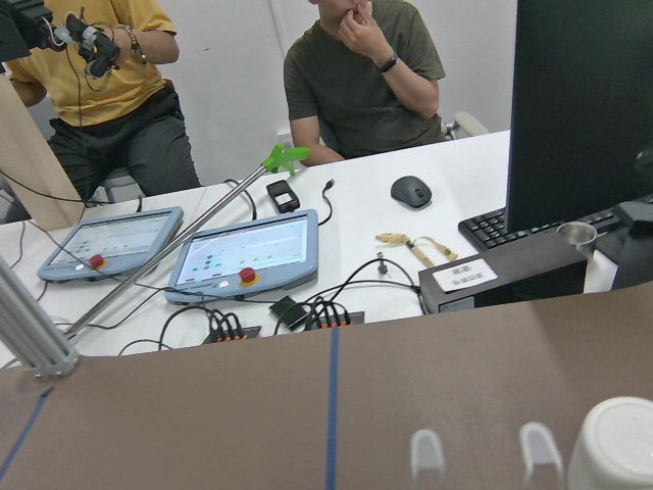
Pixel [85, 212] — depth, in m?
1.29 metres.
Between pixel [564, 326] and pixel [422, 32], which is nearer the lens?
Pixel [564, 326].
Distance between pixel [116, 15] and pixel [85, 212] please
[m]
0.62 metres.
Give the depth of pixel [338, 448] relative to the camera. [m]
0.48 metres.
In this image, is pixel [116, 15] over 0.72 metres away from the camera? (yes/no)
Yes.
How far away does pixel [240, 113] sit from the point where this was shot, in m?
2.43 metres.
